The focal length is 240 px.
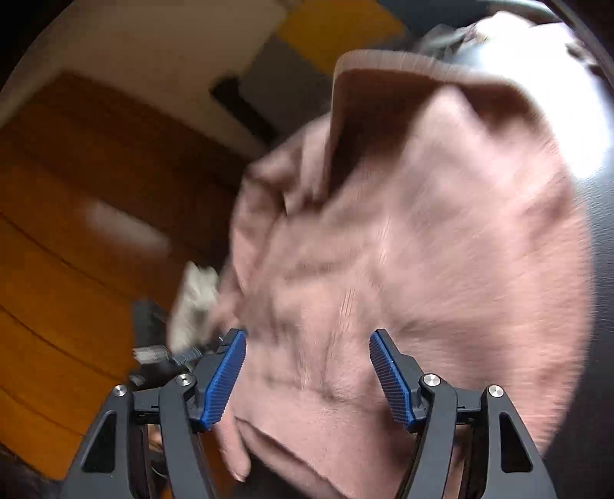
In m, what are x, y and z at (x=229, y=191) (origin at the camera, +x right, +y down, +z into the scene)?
(-0.429, -0.439, 1.256)

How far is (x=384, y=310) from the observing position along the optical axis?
0.15 metres

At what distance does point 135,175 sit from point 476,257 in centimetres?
136.7

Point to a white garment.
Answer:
[196,299]

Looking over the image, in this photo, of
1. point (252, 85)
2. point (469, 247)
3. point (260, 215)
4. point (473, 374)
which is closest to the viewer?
point (473, 374)

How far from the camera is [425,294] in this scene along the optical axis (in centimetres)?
12.7

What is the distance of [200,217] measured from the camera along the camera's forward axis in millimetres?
1133

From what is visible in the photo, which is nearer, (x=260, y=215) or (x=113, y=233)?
(x=260, y=215)

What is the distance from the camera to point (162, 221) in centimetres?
100.8

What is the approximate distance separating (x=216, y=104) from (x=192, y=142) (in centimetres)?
27.6

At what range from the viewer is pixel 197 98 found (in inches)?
40.55

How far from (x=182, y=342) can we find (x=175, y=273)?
619 mm

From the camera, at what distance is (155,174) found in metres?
1.01

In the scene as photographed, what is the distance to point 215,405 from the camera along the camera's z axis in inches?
2.83

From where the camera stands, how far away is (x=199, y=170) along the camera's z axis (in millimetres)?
1173

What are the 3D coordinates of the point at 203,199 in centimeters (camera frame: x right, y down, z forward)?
(-54.2, -37.4, 116.1)

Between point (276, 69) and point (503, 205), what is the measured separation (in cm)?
101.3

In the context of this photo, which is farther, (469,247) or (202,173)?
(202,173)
